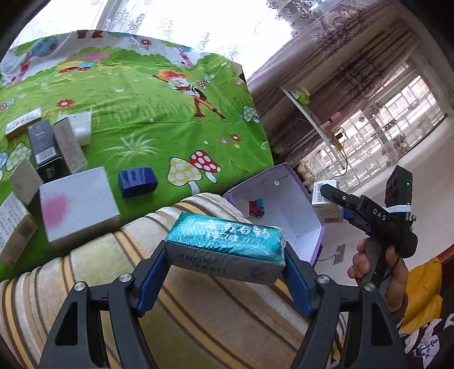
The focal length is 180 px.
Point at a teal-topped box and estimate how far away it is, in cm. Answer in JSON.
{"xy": [227, 244], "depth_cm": 9.0}
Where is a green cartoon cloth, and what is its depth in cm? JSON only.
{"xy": [159, 119], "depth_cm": 30.0}
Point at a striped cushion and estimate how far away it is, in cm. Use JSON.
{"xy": [184, 312], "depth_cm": 10.0}
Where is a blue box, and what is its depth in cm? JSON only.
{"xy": [138, 182], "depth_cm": 19.5}
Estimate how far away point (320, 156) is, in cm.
158.2
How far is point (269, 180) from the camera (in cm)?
56.2
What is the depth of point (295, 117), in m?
1.491
